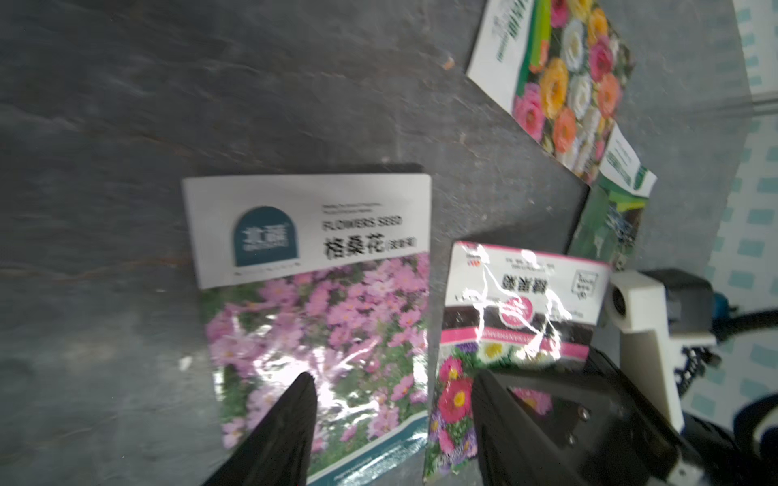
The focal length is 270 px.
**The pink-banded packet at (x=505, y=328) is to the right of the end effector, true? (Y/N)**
Y

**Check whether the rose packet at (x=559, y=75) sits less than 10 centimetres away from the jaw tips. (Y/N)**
N

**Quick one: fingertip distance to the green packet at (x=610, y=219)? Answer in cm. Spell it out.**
thirty centimetres

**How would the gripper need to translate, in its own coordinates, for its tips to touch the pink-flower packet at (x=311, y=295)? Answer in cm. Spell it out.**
left by four centimetres, up by zero centimetres, forward by five centimetres

